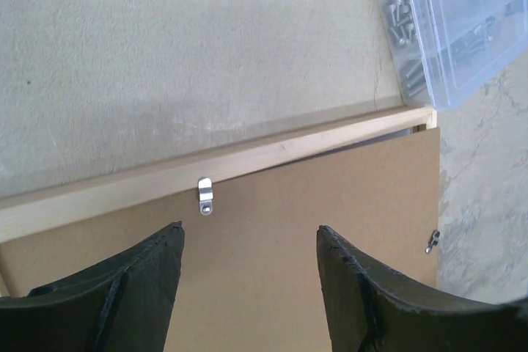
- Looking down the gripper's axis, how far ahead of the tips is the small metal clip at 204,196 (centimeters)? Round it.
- 4 cm from the fingertips.
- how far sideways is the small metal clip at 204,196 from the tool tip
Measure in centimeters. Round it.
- 3 cm left, more or less.
